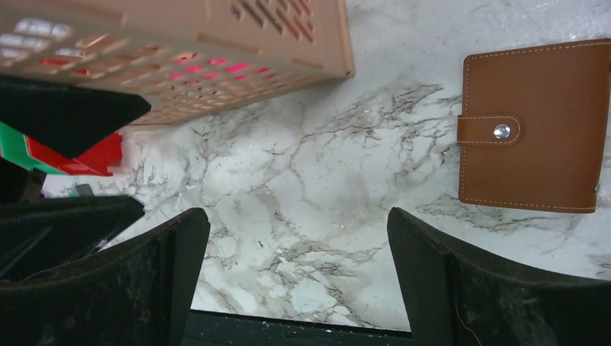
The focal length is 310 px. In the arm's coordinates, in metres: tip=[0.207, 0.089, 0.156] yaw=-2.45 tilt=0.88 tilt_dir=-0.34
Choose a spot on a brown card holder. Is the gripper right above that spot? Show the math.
Brown card holder: pixel (533, 118)
Spot straight below the gripper: (390, 174)
Error right in the image ≈ 0.097 m
Error up in the image ≈ 0.045 m
Image right, in the arm's axes = (cos(yaw), sin(yaw)) = (cos(-2.45), sin(-2.45)) = (-0.770, -0.638)
Image up, in the arm's axes = (-sin(yaw), cos(yaw)) = (0.638, -0.770)
Move = error right * image right + error up * image up = 0.097 * (-0.770, -0.638) + 0.045 * (0.638, -0.770) = (-0.046, -0.097) m
Target = tip + move = (0.207, 0.089) + (-0.046, -0.097) = (0.161, -0.008) m
Distance to move = sqrt((-0.046)^2 + (-0.097)^2) = 0.107 m
Lined up (within 0.02 m)? 0.107 >= 0.02, so no
